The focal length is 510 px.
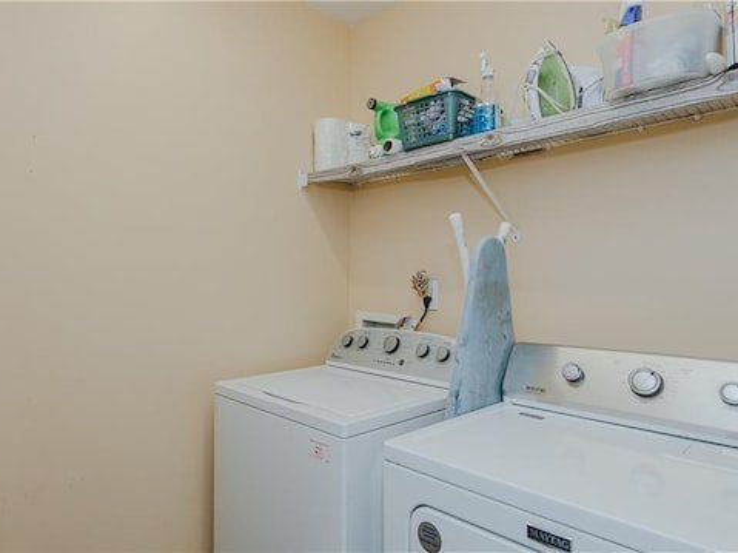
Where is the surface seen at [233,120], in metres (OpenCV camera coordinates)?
(-0.51, -0.58, 1.90)

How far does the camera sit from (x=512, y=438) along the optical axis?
1132mm

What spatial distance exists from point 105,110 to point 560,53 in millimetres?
1424

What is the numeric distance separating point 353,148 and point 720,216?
4.24 feet

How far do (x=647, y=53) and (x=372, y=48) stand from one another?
1.38 meters

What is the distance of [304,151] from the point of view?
83.7 inches

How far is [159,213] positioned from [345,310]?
0.93 meters

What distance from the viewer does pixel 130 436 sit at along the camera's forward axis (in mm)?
1649

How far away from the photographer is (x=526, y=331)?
1.71 m

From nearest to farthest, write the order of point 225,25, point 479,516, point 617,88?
point 479,516, point 617,88, point 225,25

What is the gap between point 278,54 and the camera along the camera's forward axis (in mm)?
2053

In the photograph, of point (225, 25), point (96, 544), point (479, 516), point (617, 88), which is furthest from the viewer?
point (225, 25)

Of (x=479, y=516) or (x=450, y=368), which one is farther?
(x=450, y=368)

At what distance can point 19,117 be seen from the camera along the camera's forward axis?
4.71ft

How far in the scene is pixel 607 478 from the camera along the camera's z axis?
92 centimetres

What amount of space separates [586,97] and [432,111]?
471mm

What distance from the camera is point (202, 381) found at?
1814 millimetres

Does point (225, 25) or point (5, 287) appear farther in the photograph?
point (225, 25)

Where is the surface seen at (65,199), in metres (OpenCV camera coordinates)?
(-0.91, -0.23, 1.51)

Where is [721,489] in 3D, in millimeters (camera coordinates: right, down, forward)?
(610, 367, 875)

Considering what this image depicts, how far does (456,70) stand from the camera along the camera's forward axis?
1.94 metres

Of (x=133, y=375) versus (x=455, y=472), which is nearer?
(x=455, y=472)

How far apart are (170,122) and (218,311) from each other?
68cm
